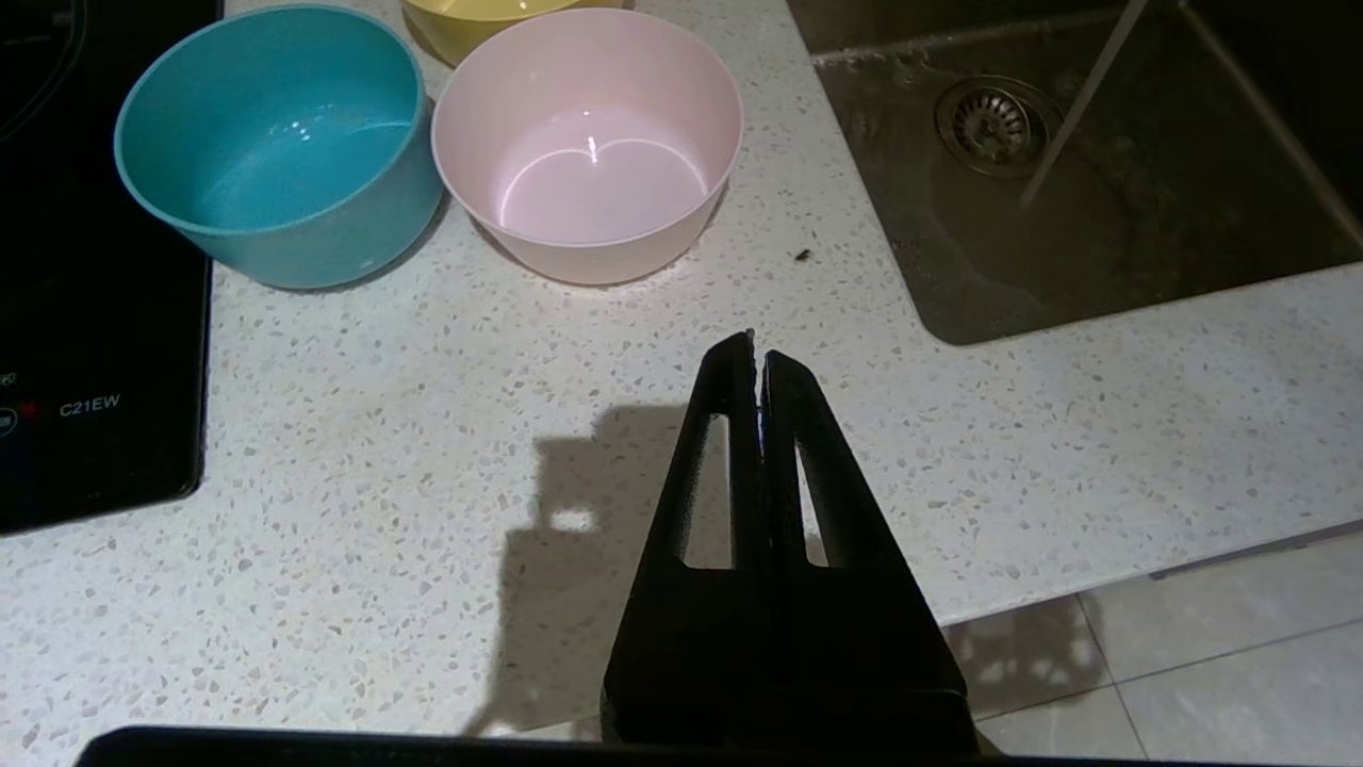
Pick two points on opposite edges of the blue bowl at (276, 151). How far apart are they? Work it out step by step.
Actual size ≈ 11.0 cm
Endpoints: (119, 176), (429, 127)
Size in the image = √((429 - 119)² + (176 - 127)²) = 314 px
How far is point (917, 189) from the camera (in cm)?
55.2
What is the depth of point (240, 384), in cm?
26.4
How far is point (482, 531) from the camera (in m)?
0.243
